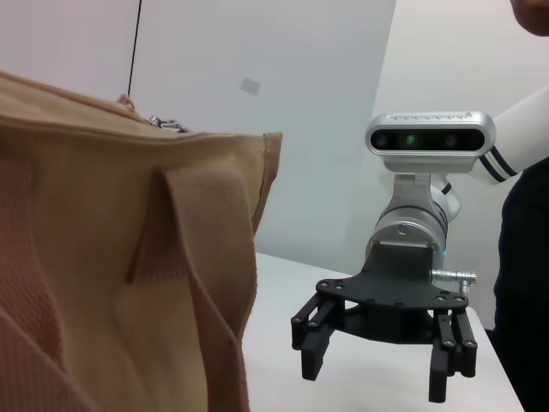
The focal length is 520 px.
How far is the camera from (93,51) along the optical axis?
701 mm

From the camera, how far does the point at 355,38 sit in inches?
33.20

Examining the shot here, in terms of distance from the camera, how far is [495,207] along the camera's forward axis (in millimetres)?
1405

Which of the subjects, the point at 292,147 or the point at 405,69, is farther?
the point at 405,69

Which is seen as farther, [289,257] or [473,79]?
[473,79]

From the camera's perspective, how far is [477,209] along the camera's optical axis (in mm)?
1418

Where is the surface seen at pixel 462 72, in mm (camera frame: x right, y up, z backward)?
(484, 340, -1317)

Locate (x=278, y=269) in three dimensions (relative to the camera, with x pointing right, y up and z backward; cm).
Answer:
(1.5, -9.8, -82.8)

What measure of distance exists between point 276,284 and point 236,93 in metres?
0.319

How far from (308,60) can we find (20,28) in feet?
1.430

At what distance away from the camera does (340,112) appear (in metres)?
0.871

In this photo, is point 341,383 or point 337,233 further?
point 337,233

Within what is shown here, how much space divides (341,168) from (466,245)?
0.711 m

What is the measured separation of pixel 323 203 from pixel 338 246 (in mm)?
83

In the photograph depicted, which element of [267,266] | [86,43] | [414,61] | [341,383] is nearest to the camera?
[341,383]

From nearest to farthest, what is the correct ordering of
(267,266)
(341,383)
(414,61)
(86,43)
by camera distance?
(341,383), (86,43), (267,266), (414,61)

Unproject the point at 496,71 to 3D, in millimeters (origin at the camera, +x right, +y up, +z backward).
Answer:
(570, 343, -1323)

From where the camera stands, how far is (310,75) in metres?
0.853

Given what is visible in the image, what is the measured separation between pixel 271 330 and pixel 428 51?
3.184 feet

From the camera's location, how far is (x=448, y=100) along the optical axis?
1329 mm

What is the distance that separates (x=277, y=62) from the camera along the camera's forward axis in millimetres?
843

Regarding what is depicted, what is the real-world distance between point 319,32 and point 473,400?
0.578 m

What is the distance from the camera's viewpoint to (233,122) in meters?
0.863
